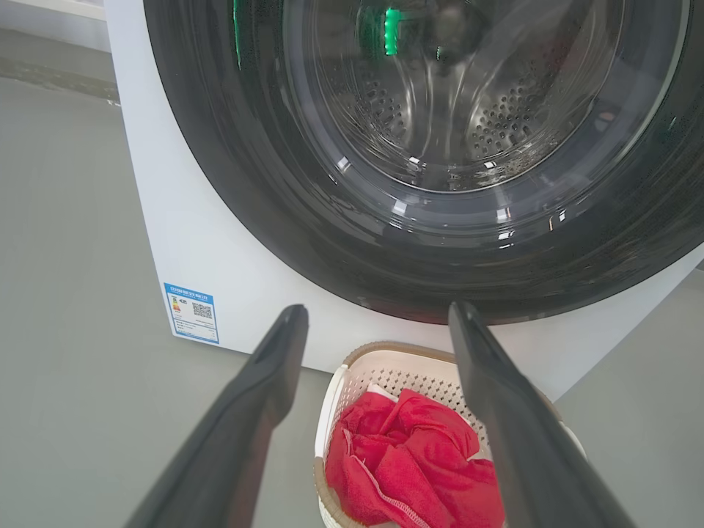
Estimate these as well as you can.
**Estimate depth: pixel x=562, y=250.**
35.0 centimeters

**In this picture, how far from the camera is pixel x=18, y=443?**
41.6 centimeters

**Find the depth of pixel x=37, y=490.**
38.6 centimeters

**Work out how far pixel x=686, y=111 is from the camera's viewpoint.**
26.4 centimeters

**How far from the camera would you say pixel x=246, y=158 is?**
33.4 centimeters

